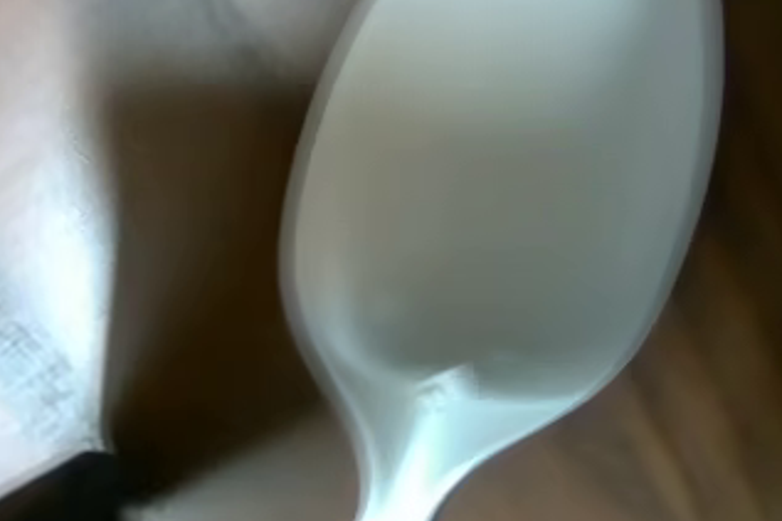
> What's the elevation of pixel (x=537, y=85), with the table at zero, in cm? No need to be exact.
0
